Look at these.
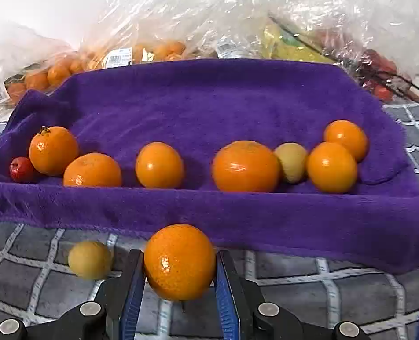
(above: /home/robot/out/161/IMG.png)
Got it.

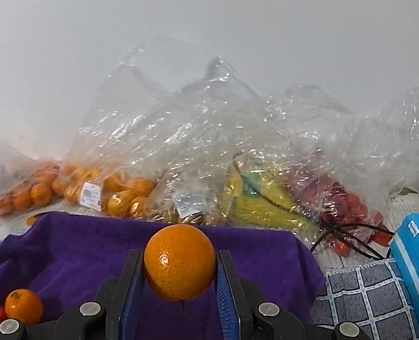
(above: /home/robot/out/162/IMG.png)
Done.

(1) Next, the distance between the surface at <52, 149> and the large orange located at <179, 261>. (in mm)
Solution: 470 mm
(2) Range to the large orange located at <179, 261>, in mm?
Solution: 99 mm
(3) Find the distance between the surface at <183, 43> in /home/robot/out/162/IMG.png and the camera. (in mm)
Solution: 369 mm
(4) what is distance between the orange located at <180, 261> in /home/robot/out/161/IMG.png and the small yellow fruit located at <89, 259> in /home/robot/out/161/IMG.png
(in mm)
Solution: 65 mm
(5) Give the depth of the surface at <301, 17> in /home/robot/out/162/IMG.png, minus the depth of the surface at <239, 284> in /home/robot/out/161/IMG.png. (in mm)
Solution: 246 mm
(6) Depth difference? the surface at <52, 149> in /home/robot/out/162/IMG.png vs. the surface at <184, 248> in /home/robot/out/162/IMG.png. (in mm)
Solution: 358 mm
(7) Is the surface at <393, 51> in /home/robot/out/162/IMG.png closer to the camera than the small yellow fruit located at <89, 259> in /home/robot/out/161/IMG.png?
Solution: No
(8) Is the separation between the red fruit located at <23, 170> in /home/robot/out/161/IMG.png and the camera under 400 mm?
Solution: Yes
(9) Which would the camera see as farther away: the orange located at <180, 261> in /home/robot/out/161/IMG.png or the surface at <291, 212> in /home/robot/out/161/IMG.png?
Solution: The surface at <291, 212> in /home/robot/out/161/IMG.png
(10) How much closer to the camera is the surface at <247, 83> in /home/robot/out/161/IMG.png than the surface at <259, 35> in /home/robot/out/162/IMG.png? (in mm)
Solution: 69 mm
